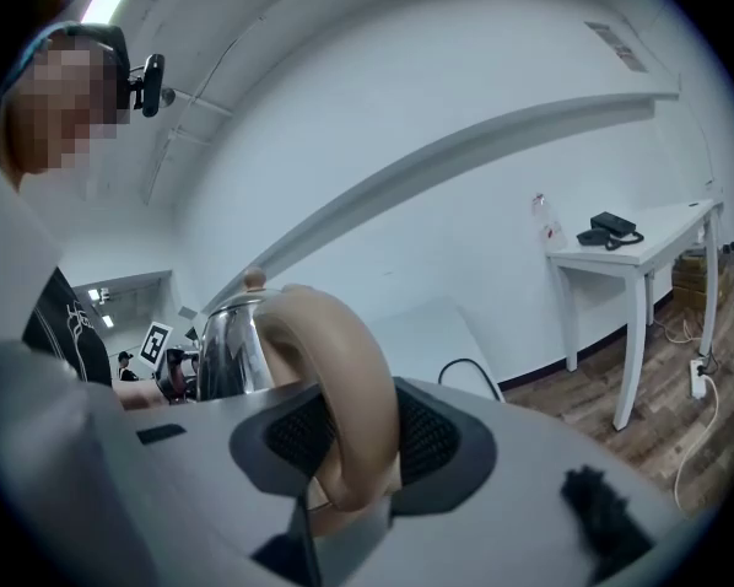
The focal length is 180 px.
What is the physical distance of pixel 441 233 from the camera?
3.012 ft

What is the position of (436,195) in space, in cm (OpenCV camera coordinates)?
(37.1, -51.6, 87.9)

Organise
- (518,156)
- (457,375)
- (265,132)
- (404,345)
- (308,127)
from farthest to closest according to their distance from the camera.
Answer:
(265,132) → (308,127) → (518,156) → (404,345) → (457,375)

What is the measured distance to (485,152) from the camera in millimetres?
731

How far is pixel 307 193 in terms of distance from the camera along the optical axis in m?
0.979

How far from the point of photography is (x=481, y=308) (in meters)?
0.932

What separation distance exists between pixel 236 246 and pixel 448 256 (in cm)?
156.7

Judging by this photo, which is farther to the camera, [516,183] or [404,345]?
[516,183]

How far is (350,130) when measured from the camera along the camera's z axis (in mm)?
810

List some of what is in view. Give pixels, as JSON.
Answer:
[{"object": "looped handle", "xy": [339, 375]}]

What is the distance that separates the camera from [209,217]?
55.65 inches

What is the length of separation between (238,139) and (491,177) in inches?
76.02

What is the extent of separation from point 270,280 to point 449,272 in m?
1.318

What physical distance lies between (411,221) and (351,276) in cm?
48.9

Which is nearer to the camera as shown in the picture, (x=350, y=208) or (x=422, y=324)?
(x=422, y=324)

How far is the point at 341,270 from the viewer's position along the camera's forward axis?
1167 mm

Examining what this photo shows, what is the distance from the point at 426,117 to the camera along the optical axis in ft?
2.190

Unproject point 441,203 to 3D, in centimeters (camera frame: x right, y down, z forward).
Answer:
(39.5, -47.4, 88.0)
